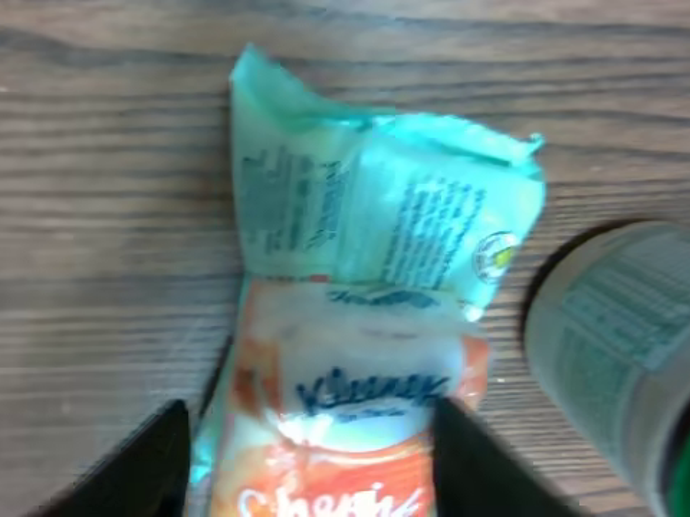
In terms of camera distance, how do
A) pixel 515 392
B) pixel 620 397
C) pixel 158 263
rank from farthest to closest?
pixel 515 392, pixel 158 263, pixel 620 397

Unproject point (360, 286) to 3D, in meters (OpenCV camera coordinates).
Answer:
(0.003, 0.006, 0.105)

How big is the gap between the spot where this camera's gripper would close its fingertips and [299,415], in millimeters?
10

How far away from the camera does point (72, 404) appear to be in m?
0.144

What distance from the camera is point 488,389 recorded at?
0.528 feet

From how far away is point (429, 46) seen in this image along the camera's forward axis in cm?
12.3

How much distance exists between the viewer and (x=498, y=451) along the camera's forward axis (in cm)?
6.9

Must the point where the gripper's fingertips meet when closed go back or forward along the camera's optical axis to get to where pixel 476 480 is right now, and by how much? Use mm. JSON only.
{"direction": "back", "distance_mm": 28}

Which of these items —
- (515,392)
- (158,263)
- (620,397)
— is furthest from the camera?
(515,392)

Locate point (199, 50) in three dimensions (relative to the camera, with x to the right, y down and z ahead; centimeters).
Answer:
(-3.7, -5.3, 11.5)

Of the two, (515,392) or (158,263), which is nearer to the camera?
(158,263)

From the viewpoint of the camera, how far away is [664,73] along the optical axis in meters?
0.133

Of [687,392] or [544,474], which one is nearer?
[687,392]

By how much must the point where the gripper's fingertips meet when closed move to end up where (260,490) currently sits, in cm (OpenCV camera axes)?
(-0.8, 1.3, -0.2)

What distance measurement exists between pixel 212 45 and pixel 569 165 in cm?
10.4

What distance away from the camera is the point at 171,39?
0.373 ft

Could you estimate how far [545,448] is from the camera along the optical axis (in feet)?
0.565

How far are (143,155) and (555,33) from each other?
0.372 ft

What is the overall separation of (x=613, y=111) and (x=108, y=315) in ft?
0.512

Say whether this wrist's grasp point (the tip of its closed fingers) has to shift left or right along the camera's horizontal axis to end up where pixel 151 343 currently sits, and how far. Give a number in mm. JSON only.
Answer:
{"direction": "left", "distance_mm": 51}

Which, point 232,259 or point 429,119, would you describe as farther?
point 232,259

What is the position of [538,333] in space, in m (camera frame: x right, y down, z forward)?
(0.056, 0.022, 0.141)

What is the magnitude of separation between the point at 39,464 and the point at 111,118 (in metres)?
0.120

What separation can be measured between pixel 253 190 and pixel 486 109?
70 mm

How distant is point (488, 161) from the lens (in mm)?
107

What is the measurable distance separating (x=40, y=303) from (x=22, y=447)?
2.17 inches

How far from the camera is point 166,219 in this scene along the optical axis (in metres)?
0.128
